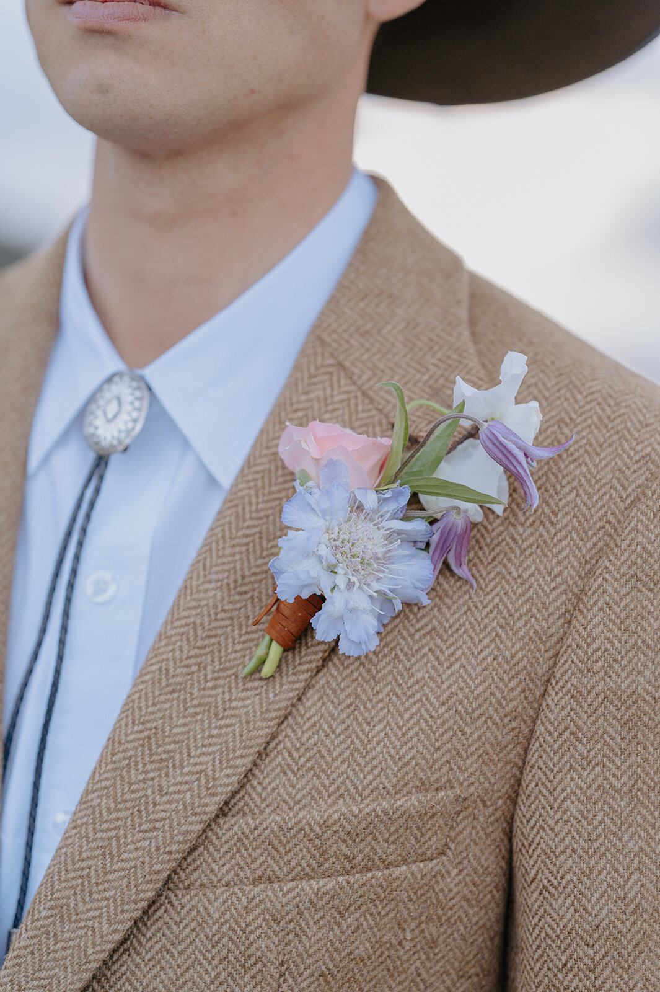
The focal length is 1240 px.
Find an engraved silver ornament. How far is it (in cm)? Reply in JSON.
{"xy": [116, 413], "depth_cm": 52.3}
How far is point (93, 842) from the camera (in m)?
0.44
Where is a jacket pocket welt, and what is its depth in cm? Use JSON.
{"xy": [323, 841], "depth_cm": 44.5}
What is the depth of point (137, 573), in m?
0.50
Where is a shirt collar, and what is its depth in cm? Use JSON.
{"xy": [215, 351], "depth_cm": 52.0}
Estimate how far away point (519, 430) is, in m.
0.42
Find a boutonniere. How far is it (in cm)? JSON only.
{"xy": [391, 512], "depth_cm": 42.4}
